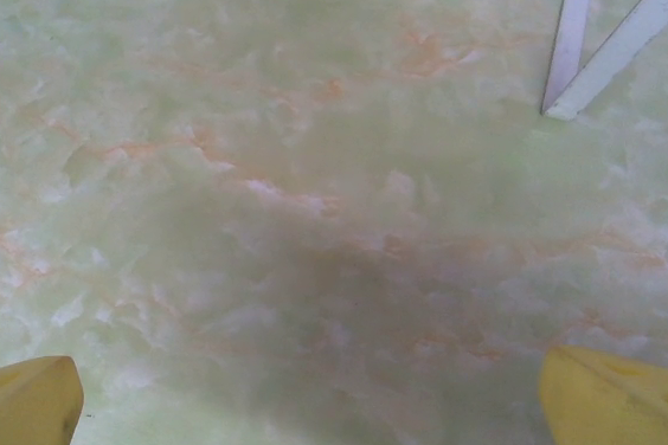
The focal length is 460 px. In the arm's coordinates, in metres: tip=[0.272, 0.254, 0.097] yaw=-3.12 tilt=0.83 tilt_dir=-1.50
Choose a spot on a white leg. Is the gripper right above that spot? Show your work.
White leg: at (654, 12)
Where the gripper would land: (320, 379)
Error right in the picture ≈ 0.108 m
Error up in the picture ≈ 0.102 m
Picture right, in the arm's axes = (cos(yaw), sin(yaw)) = (cos(-3.12), sin(-3.12)) = (-1.000, -0.022)
Picture up, in the arm's axes = (-sin(yaw), cos(yaw)) = (0.022, -1.000)
Move = error right × picture right + error up × picture up = 0.108 × (-1.000, -0.022) + 0.102 × (0.022, -1.000) = (-0.106, -0.104) m
New position = tip + move = (0.272, 0.254) + (-0.106, -0.104) = (0.166, 0.150) m
Length of the move = √((-0.106)² + (-0.104)²) = 0.148 m
Lined up (within 0.02 m)? 0.148 ≥ 0.02, so no
